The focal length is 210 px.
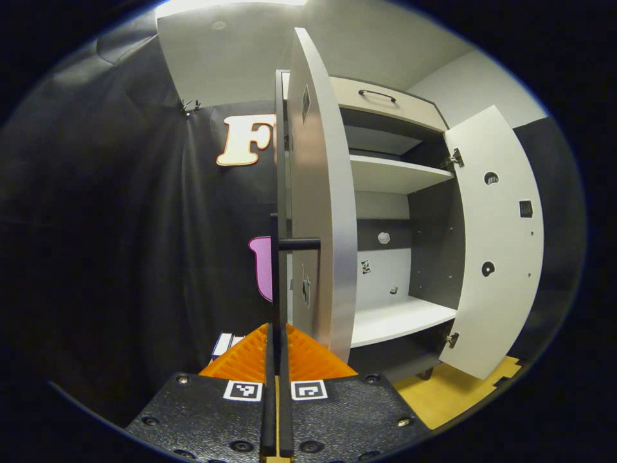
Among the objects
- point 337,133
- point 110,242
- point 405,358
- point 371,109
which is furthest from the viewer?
point 405,358

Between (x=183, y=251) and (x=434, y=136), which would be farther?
(x=183, y=251)

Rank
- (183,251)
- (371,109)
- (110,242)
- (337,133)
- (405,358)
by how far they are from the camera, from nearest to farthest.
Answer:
(337,133) → (110,242) → (371,109) → (405,358) → (183,251)

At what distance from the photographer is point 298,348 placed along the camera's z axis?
0.099 metres

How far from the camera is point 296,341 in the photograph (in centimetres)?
10.6

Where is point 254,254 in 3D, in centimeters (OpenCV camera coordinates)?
(-19.2, 9.4, 71.8)

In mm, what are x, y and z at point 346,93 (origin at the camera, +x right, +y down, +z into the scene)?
(112, -389, 401)

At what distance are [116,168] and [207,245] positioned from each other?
492 millimetres

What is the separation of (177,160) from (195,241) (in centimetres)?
39.4

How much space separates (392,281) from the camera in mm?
709

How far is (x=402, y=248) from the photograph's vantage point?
71.7 centimetres

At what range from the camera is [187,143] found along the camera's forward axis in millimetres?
729

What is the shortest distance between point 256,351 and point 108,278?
0.437 metres

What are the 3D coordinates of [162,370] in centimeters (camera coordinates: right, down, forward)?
(-44.0, 51.6, 38.3)

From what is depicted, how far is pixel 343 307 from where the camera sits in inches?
4.40

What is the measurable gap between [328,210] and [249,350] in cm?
10.2

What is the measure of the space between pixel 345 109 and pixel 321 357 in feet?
1.771

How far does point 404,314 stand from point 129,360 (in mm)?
774

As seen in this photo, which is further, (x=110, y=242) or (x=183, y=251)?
(x=183, y=251)

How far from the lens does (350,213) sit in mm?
117

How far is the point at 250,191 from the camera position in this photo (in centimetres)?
76.4

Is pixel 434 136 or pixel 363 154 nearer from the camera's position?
pixel 434 136

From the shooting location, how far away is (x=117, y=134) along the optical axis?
0.829 feet
